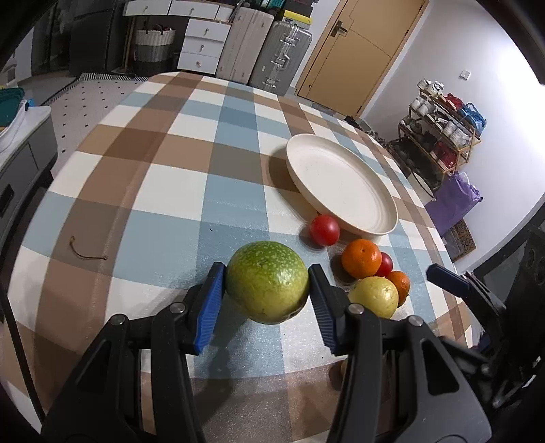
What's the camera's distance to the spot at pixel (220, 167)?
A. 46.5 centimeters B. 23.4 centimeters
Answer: B.
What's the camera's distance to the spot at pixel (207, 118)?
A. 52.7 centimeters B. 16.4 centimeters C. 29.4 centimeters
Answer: C.
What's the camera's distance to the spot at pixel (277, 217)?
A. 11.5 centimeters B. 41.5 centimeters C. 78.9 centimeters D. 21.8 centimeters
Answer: D.
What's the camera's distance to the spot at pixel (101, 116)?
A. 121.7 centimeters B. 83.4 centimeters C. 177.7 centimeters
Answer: B.
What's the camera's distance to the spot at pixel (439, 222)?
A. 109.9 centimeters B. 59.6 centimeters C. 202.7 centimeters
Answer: A.
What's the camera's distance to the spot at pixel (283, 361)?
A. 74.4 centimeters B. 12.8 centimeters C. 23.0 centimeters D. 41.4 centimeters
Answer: B.
